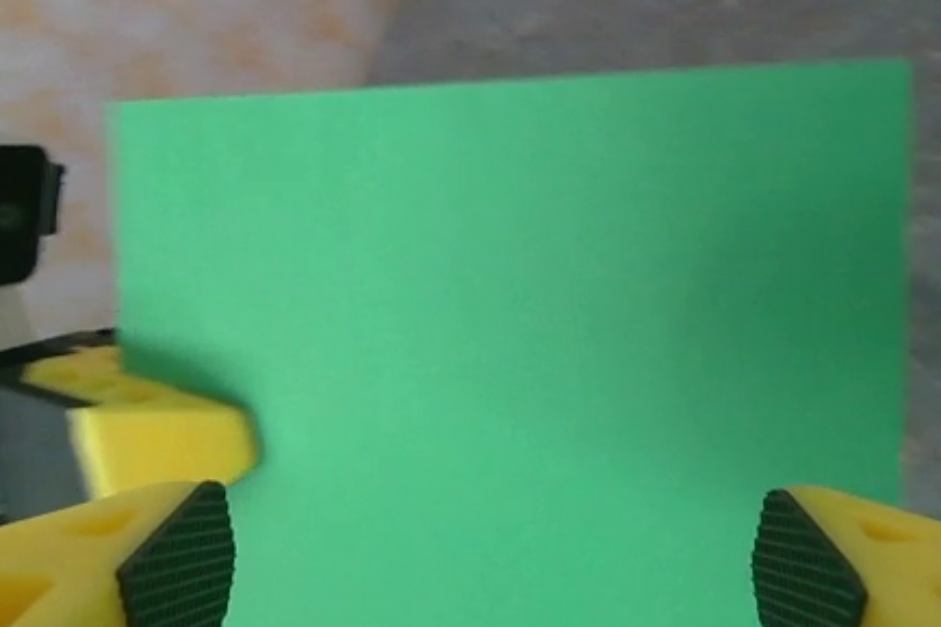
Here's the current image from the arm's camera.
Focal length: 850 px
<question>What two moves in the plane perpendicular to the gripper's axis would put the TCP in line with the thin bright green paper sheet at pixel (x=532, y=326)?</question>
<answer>0.8 cm to the right and 2.1 cm down.</answer>
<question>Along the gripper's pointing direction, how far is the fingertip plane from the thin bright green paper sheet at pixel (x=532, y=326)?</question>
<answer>Around 6.8 cm.</answer>
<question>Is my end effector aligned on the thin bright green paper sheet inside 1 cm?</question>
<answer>Nope.</answer>
